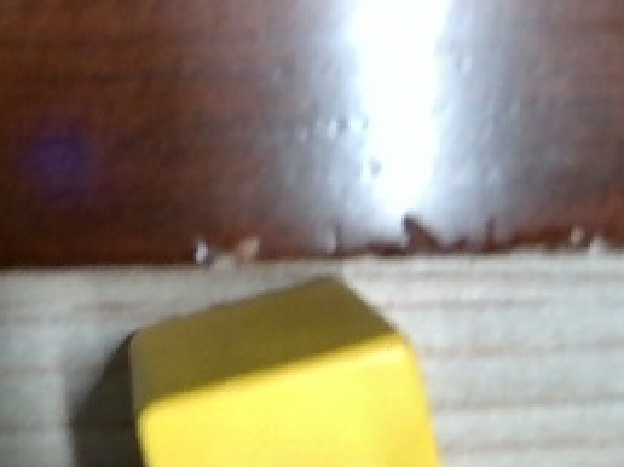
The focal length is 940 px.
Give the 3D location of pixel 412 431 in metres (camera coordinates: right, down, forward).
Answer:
(0.017, 0.034, 0.162)

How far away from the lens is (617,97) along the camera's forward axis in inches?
4.71

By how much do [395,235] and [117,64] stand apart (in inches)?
1.54

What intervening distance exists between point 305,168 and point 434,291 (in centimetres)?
10.7

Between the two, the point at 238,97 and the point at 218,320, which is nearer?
the point at 238,97

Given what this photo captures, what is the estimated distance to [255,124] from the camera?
110 mm

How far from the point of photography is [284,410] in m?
0.156

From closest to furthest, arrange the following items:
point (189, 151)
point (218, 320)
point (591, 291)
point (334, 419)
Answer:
point (189, 151), point (334, 419), point (218, 320), point (591, 291)

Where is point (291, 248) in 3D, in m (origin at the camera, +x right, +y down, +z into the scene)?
(-0.003, 0.002, 0.113)

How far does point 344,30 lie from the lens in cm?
11.1

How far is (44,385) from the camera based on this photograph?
197 millimetres

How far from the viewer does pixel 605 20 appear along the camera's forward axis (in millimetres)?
118

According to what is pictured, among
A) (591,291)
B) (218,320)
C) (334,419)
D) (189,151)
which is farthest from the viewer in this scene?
(591,291)

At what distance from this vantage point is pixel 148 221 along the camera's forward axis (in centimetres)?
10.9

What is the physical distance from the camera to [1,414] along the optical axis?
0.644 ft

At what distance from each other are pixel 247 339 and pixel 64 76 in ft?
0.267

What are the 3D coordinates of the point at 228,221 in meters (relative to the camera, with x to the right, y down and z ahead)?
(-0.010, -0.001, 0.111)

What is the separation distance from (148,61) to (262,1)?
0.015 meters

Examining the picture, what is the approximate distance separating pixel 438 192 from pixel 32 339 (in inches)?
4.42

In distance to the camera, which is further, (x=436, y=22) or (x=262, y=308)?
(x=262, y=308)

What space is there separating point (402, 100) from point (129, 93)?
0.107ft

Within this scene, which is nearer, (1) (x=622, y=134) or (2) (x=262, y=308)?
(1) (x=622, y=134)

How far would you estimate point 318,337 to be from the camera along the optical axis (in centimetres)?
16.7
